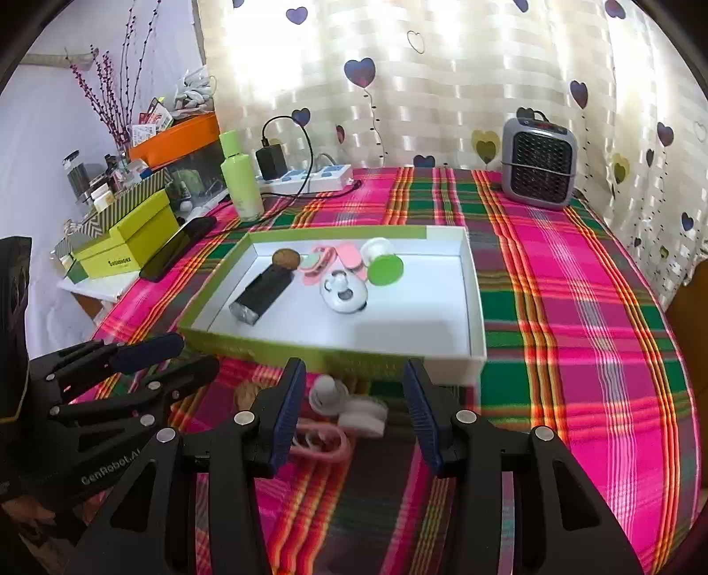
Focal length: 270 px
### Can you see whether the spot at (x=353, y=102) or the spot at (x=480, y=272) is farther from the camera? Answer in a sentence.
The spot at (x=353, y=102) is deeper.

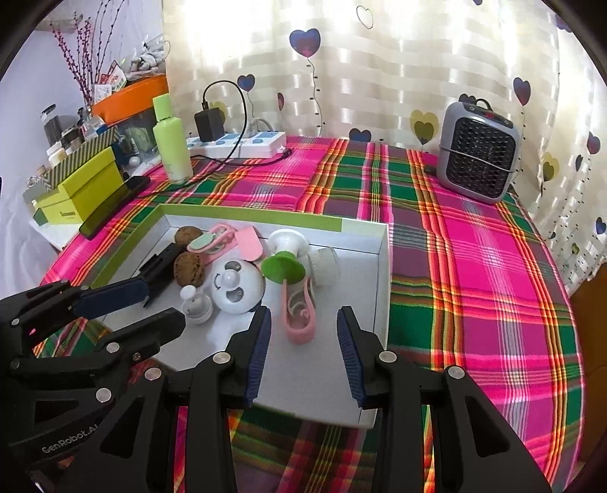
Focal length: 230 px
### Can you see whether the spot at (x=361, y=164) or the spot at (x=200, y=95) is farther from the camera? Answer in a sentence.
The spot at (x=200, y=95) is deeper.

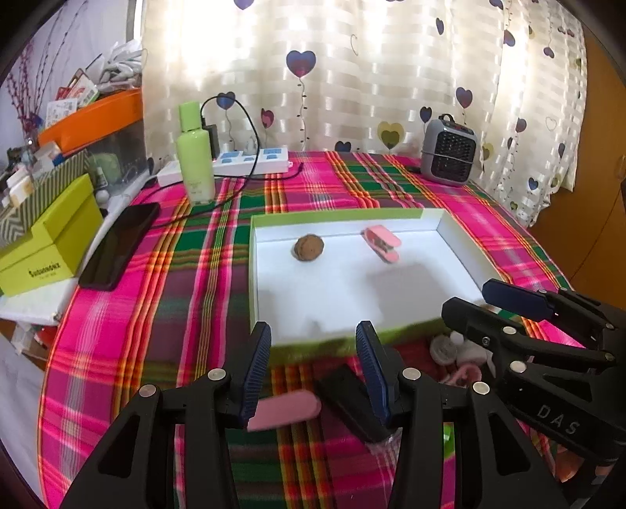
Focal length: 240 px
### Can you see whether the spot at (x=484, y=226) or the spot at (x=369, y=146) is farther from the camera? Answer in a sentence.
The spot at (x=369, y=146) is deeper.

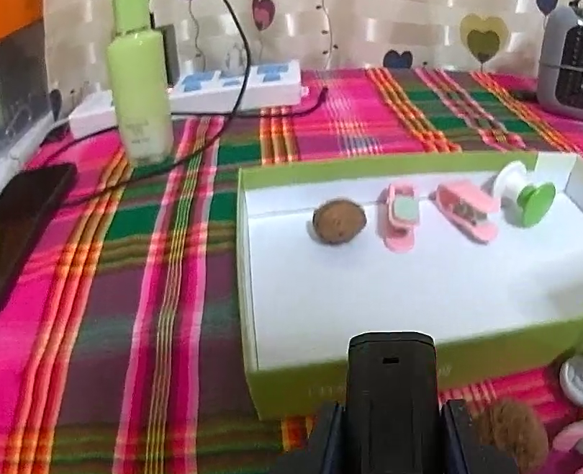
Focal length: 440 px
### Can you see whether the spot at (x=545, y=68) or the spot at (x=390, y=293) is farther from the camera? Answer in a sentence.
The spot at (x=545, y=68) is deeper.

